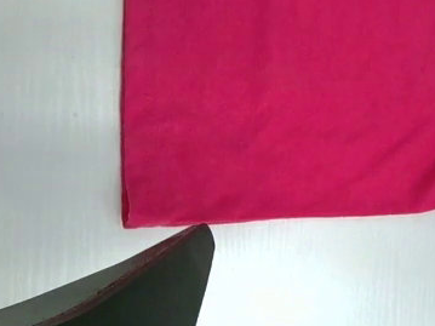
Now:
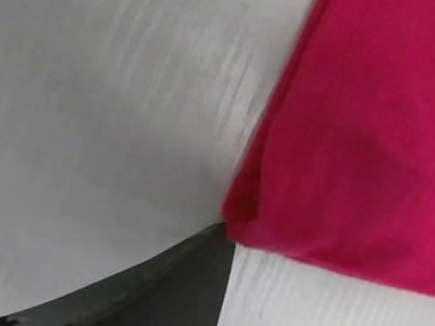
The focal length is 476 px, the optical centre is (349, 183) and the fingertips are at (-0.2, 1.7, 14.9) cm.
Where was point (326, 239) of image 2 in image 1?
[181, 210]
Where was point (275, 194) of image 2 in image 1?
[138, 198]
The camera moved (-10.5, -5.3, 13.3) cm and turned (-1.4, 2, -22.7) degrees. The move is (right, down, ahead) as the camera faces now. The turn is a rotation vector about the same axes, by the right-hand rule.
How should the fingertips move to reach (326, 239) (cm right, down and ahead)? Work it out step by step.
Match in image 1: (181, 210)
Lens distortion: small
With the camera's turn undone = (181, 210) rotated by (1.4, -2, 22.7) degrees = (167, 128)
Parallax in x = 167 − 326 = -159 px
Pixels from centre = 167 − 349 = -182 px
Depth = (focal length × move right − pixels from centre × move ahead) ÷ parallax = (476 × (-10.5) − (-182) × 13.3) ÷ (-159) = (-4998 − (-2420.6)) ÷ (-159) = -2577.4 ÷ (-159) = 16.2 cm
Right of the camera = (x − centre x) × depth ÷ focal length = (326 − 349) × 16.2 ÷ 476 = -0.8 cm
Down from the camera = (y − centre y) × depth ÷ focal length = (239 − 183) × 16.2 ÷ 476 = 1.9 cm
From the fingertips = (right, down, depth) − fingertips = (-0.8, 1.9, 16.2) − (-0.2, 1.7, 14.9) = (-0.6, 0.2, 1.3) cm
Between the fingers? maybe
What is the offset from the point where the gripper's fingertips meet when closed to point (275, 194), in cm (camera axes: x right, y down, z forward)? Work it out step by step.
Match in image 1: (138, 198)
Lens distortion: small
With the camera's turn undone = (138, 198) rotated by (1.4, -2, 22.7) degrees = (131, 99)
Parallax in x = 131 − 275 = -144 px
Pixels from centre = 131 − 349 = -218 px
Depth = (focal length × move right − pixels from centre × move ahead) ÷ parallax = (476 × (-10.5) − (-218) × 13.3) ÷ (-144) = (-4998 − (-2899.4)) ÷ (-144) = -2098.6 ÷ (-144) = 14.6 cm
Right of the camera = (x − centre x) × depth ÷ focal length = (275 − 349) × 14.6 ÷ 476 = -2.3 cm
Down from the camera = (y − centre y) × depth ÷ focal length = (194 − 183) × 14.6 ÷ 476 = 0.3 cm
From the fingertips = (right, down, depth) − fingertips = (-2.3, 0.3, 14.6) − (-0.2, 1.7, 14.9) = (-2.1, -1.4, -0.3) cm
Between the fingers? maybe
